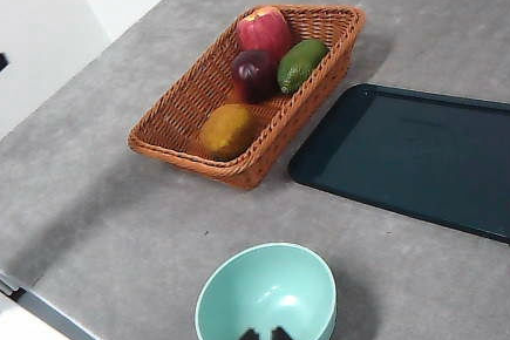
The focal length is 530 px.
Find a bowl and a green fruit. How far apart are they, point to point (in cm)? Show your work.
Bowl: pixel (272, 285), depth ~ 48.2 cm
Green fruit: pixel (304, 56), depth ~ 63.0 cm
Gap across the image ~ 25.7 cm
Depth gap = 63.0 - 48.2 = 14.8 cm
Total distance = sqrt(gap across the image**2 + depth gap**2) = sqrt(25.7**2 + 14.8**2) = 29.7 cm
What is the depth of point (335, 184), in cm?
55.8
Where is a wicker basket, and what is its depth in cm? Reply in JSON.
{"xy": [165, 135], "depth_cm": 66.7}
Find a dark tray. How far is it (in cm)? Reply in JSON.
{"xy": [483, 168], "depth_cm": 50.9}
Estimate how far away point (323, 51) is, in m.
0.639
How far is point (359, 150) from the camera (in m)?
0.580
